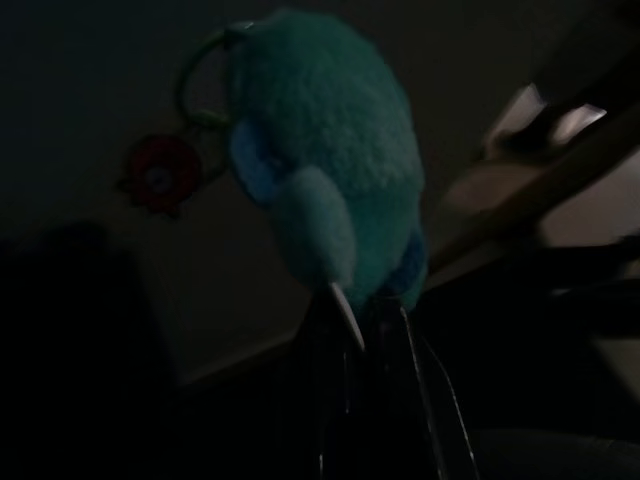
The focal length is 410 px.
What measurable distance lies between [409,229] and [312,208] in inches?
1.26

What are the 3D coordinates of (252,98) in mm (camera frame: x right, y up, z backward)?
(-17, 34, -100)

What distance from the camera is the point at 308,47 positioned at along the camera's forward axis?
103 millimetres

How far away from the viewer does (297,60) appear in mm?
100

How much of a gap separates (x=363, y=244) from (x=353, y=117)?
3.0 centimetres

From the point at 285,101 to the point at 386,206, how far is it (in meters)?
0.035

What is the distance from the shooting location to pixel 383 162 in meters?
0.098

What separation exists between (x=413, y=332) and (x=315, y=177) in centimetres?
3.9

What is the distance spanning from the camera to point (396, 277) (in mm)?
102

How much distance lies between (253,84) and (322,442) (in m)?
0.081

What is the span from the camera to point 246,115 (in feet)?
0.328

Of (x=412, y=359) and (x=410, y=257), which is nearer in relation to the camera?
(x=412, y=359)

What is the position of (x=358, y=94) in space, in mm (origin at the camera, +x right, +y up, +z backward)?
(9, 36, -101)

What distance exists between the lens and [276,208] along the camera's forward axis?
0.303 ft

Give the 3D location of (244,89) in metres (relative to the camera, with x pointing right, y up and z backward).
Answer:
(-0.020, 0.037, -0.102)

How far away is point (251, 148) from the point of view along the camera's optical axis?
3.86 inches

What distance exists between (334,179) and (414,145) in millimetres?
33

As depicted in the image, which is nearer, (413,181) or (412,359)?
(412,359)

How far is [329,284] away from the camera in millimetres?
87

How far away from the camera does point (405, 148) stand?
0.107 m
